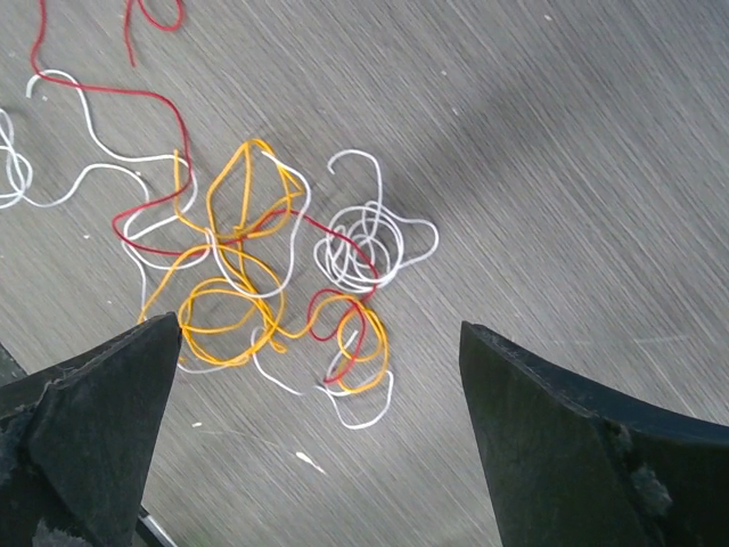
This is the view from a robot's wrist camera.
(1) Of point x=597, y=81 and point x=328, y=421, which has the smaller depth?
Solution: point x=597, y=81
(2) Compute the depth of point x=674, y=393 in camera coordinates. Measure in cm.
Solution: 30.9 cm
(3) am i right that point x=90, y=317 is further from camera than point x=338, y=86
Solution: yes
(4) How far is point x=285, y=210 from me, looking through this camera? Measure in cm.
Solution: 31.0 cm
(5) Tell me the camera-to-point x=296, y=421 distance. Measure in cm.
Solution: 34.9 cm
